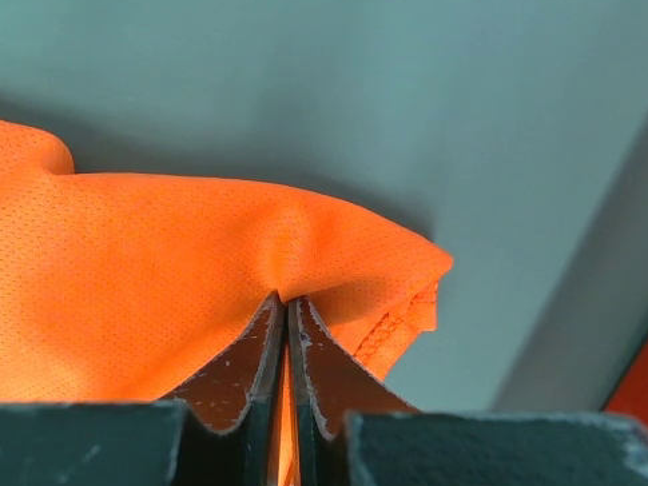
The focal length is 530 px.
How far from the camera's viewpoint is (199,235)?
0.133 metres

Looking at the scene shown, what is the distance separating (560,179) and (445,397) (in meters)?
0.076

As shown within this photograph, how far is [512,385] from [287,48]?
0.126m

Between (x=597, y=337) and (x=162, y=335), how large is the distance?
0.442 ft

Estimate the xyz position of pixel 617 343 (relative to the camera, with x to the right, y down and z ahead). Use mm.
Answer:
(95, 32, 173)

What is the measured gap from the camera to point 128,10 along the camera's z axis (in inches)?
4.78

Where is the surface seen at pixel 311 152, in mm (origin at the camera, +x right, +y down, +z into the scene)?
(-3, -24, 139)

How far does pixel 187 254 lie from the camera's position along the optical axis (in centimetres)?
13.4

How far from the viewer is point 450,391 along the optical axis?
0.171m

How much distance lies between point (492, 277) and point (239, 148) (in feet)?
0.274

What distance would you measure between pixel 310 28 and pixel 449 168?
2.09 inches

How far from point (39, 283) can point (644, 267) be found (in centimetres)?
17.4

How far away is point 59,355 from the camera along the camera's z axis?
0.134 m

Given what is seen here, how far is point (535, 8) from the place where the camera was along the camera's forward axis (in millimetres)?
134

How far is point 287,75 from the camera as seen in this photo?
0.132 meters

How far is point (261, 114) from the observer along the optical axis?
13.4 centimetres

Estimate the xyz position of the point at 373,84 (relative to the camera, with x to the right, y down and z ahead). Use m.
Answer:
(0.013, -0.041, 0.135)

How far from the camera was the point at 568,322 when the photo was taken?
16.8cm
